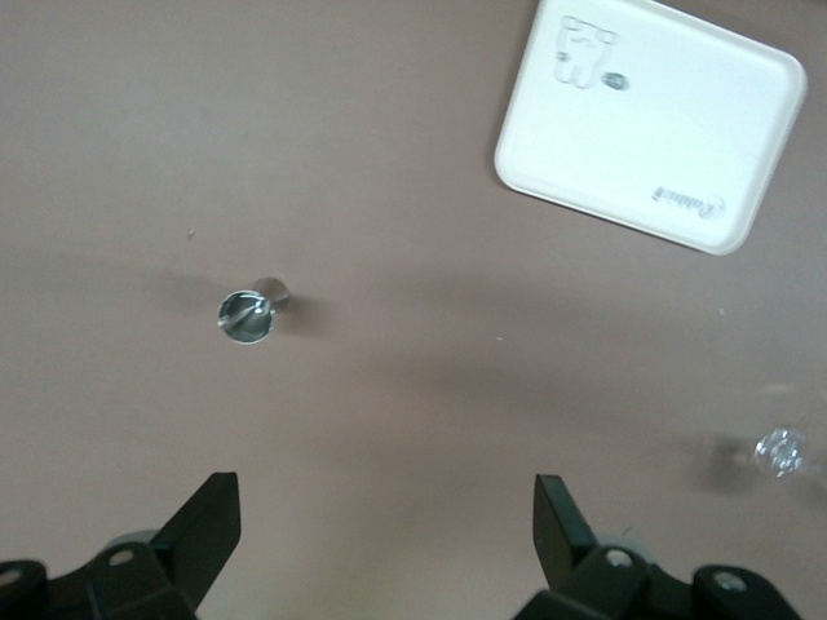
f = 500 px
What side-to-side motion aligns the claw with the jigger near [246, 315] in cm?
left by 14.1cm
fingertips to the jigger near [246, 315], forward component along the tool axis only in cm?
27.9cm
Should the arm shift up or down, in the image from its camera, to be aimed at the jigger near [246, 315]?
up
